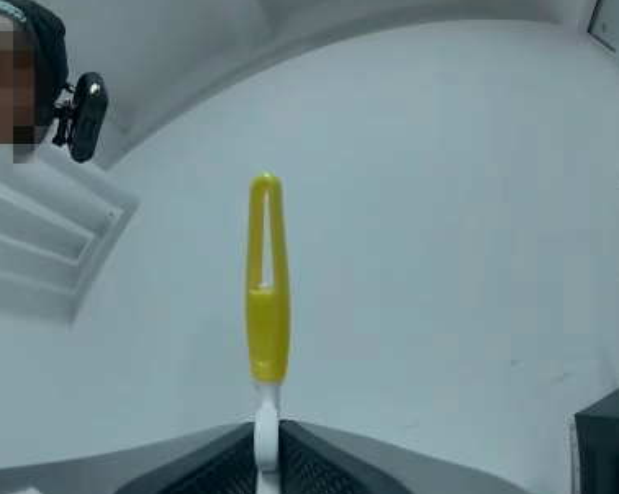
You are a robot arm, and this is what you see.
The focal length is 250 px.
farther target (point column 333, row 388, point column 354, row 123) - point column 354, row 123
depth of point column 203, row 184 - 89 cm
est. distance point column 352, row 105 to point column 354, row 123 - 10 cm
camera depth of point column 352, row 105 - 88 cm
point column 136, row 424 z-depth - 54 cm
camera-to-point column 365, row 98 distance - 88 cm
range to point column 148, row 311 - 71 cm
